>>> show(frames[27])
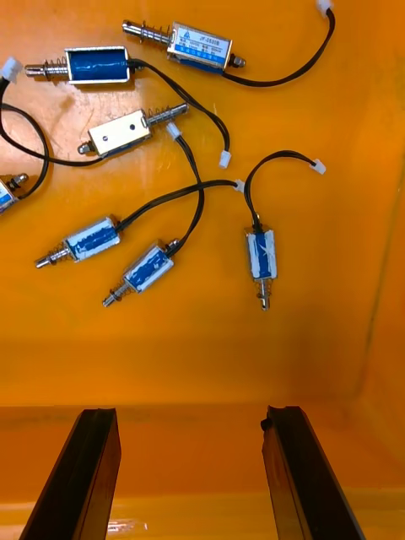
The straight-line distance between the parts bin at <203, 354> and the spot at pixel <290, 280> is 2.9 inches.
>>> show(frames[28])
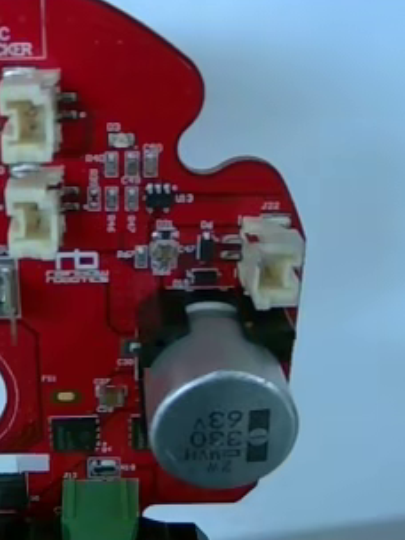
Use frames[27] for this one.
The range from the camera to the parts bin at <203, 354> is 8.6 inches.
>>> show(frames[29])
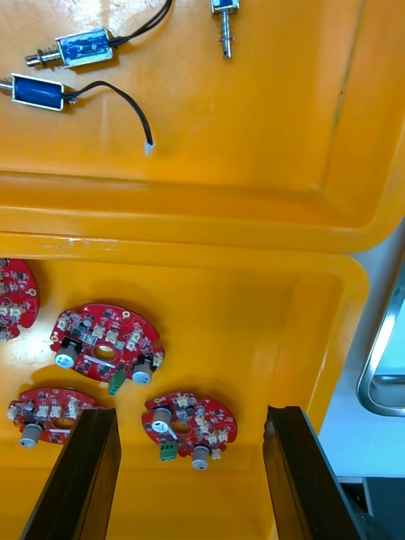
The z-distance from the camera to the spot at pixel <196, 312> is 10.8 inches.
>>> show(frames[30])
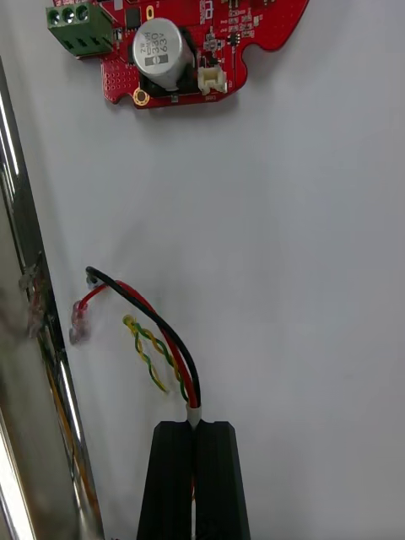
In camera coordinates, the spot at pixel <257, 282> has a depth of 5.2 inches.
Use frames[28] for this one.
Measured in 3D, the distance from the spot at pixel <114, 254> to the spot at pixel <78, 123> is 0.7 inches.
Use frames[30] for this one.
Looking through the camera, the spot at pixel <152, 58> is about 3.8 inches away.
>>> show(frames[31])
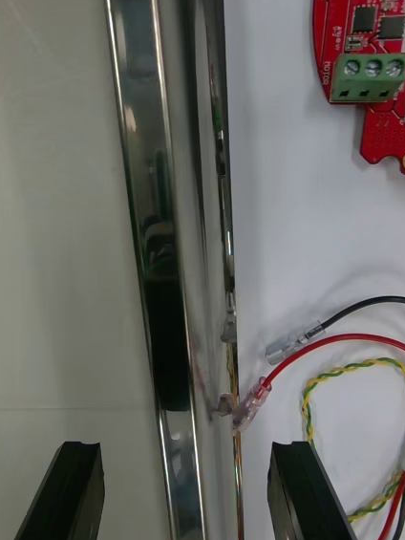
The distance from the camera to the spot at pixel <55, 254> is 5.0 inches.
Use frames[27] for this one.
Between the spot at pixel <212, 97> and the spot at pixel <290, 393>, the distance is 7.7 inches.
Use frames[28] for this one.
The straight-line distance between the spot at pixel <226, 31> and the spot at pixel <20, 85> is 3.1 inches.
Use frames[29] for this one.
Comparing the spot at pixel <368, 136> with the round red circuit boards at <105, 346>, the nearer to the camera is the spot at pixel <368, 136>.
